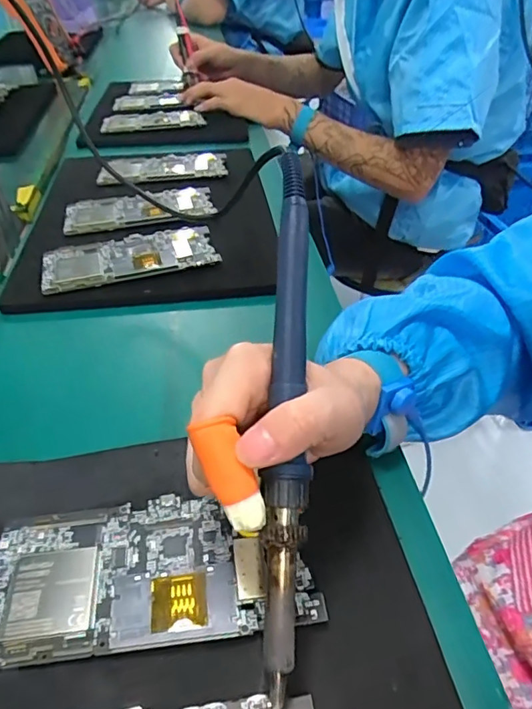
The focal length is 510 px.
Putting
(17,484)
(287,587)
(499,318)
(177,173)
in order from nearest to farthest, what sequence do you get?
(287,587), (17,484), (499,318), (177,173)

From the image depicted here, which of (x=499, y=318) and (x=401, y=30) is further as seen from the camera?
(x=401, y=30)

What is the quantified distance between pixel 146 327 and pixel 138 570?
0.223 metres

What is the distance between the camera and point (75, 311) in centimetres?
42.9

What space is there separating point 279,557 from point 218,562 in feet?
0.186

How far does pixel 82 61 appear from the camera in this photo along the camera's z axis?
111.3 cm

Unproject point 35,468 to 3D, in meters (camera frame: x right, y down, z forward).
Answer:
(-0.140, 0.069, 0.302)

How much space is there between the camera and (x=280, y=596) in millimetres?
198

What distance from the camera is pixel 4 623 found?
0.734ft

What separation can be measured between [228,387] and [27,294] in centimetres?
30.1

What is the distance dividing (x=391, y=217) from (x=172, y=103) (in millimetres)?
415

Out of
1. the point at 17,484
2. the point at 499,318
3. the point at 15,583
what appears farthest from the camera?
the point at 499,318

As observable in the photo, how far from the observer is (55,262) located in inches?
18.19

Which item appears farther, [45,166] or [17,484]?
[45,166]

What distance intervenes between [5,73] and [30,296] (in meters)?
1.070

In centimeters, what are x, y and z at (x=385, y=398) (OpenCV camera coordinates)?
(6.7, 2.5, 28.9)

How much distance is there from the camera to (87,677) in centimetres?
21.2

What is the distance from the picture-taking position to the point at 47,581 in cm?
23.8

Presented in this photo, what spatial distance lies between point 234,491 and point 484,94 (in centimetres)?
68.6

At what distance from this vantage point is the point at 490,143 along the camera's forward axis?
2.677 feet

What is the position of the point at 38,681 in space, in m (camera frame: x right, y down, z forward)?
(-0.097, 0.139, 0.212)

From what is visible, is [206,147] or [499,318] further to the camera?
[206,147]

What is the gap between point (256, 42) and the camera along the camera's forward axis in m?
1.647
